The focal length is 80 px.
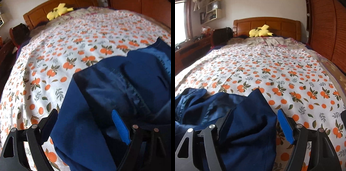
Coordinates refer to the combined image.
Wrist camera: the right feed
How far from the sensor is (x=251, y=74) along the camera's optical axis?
1.288 feet

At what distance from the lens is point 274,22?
1.31 metres

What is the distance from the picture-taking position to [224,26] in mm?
1519

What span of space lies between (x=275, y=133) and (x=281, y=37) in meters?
1.53

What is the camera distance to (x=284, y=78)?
1.182 feet

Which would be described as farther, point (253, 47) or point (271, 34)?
point (271, 34)

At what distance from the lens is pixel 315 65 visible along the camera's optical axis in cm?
42.7

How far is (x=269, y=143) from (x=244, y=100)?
0.12 m

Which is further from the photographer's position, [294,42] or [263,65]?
[294,42]

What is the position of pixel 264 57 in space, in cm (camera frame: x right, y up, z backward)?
(3.3, 21.1, -58.6)

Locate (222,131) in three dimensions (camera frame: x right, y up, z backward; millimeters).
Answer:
(-39, -47, -67)

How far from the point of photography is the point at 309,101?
9.76 inches

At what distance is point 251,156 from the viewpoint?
0.321ft

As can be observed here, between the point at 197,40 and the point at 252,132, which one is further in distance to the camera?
the point at 197,40

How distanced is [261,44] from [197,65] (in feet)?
2.99

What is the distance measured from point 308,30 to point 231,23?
181.3 cm

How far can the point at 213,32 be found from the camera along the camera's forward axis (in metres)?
0.90
